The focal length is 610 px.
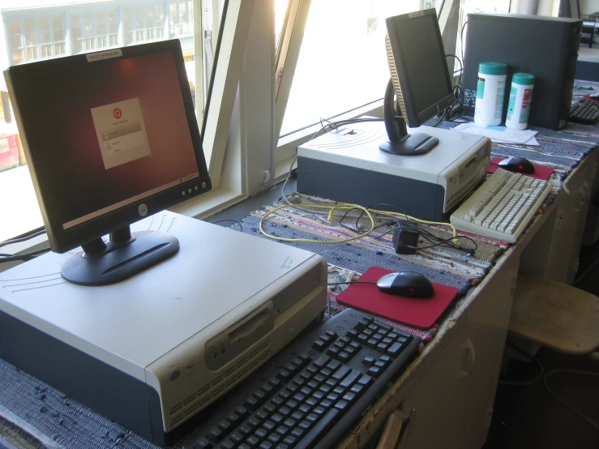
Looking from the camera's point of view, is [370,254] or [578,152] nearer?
[370,254]

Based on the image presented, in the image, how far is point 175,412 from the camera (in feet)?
2.71

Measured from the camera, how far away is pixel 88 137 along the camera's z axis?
0.96 meters

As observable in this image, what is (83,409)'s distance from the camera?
0.94m

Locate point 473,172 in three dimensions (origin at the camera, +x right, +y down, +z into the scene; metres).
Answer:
(0.48, -0.15, 1.69)

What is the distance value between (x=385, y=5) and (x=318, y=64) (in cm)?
65

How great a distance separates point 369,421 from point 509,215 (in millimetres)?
846

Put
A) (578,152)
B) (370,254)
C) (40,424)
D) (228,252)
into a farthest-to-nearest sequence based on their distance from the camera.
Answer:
1. (578,152)
2. (370,254)
3. (228,252)
4. (40,424)

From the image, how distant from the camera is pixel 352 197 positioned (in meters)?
1.66

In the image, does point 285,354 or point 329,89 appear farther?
point 329,89

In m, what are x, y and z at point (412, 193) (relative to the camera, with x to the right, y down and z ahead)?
(0.29, -0.08, 1.57)

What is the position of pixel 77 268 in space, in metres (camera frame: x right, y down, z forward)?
(-0.37, 0.07, 1.00)

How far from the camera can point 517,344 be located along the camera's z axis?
226 cm

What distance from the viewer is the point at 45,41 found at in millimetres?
1306

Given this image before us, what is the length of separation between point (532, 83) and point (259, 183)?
114 centimetres

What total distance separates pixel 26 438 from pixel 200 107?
107 cm

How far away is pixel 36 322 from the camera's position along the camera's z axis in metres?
0.90

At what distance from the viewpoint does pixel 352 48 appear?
9.02ft

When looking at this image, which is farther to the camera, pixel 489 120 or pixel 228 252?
pixel 489 120

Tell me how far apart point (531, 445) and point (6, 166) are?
5.66 feet

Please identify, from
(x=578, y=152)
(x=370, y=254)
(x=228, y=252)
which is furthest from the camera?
(x=578, y=152)

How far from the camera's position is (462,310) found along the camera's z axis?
47.9 inches

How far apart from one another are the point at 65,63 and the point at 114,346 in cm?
43
